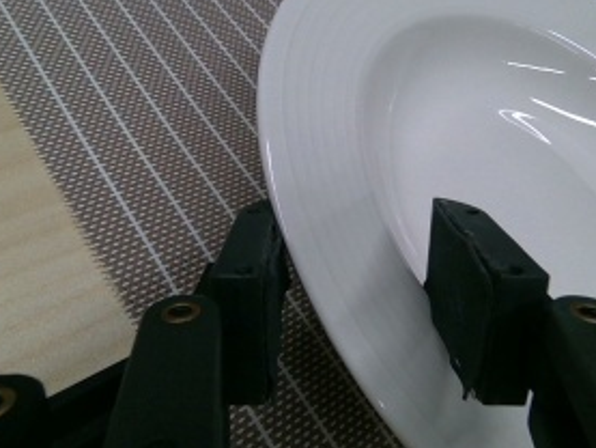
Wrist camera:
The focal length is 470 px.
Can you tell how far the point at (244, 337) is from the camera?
about 0.077 metres

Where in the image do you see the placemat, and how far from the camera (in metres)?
(134, 95), 0.162 metres

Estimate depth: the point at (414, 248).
about 0.136 metres

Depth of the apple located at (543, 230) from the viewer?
apple not visible

